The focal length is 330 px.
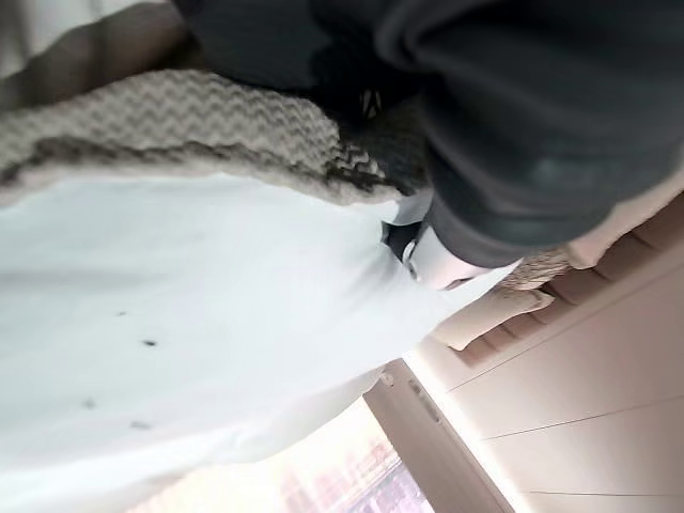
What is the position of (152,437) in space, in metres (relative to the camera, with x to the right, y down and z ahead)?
(-0.104, 0.085, 0.177)

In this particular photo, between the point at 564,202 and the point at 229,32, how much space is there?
9.7 cm

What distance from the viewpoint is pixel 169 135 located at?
8.6cm

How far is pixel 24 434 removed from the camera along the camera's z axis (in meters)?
0.13

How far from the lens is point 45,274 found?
0.11 m

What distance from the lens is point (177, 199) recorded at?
9.7cm

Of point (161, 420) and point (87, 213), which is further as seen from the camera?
point (161, 420)

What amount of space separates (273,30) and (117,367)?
14.5cm

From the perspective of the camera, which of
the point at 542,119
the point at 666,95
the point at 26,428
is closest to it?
the point at 666,95

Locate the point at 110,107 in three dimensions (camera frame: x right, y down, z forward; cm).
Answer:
(-5.8, -4.1, 8.1)

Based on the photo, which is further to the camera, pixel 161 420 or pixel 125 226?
pixel 161 420

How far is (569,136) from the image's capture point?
0.08 meters

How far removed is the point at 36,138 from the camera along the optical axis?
0.266 ft

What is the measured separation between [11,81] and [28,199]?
0.03 m

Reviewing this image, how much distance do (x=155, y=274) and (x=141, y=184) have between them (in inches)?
1.28

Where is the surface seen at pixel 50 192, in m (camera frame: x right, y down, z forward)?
(-0.079, -0.022, 0.088)

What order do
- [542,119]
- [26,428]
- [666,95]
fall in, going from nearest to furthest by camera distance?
[666,95] → [542,119] → [26,428]

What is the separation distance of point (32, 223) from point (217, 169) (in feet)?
0.18

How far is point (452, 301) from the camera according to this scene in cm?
23.8

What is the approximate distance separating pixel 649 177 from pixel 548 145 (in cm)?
2.2

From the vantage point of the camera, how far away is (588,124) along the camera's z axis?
7.1cm

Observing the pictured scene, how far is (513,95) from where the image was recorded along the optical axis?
64mm
